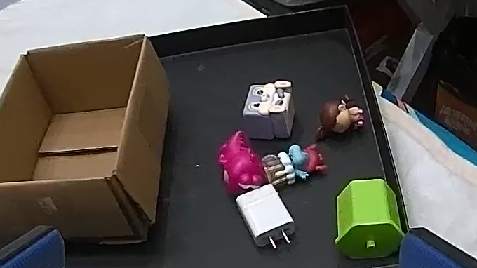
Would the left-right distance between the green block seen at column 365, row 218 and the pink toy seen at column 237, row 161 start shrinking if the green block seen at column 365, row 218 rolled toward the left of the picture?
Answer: yes
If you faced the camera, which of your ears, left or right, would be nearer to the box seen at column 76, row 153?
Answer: right
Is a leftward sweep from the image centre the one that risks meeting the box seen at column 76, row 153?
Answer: yes
